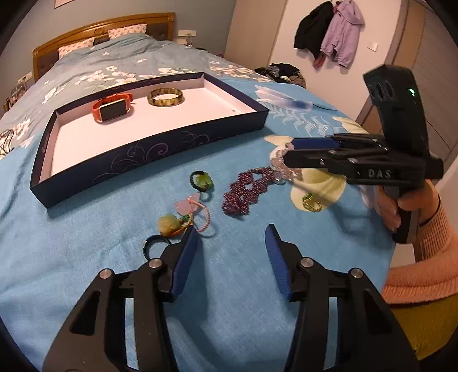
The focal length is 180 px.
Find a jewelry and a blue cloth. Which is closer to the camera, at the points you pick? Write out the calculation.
Jewelry: pixel (237, 200), depth ≈ 15.3 cm
Blue cloth: pixel (231, 319), depth ≈ 9.0 cm
Depths: 9.0 < 15.3
Closer: blue cloth
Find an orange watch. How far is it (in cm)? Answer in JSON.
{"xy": [113, 106], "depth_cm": 18.8}
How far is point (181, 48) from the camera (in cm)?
108.8
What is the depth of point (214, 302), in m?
0.096
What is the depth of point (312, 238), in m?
0.142
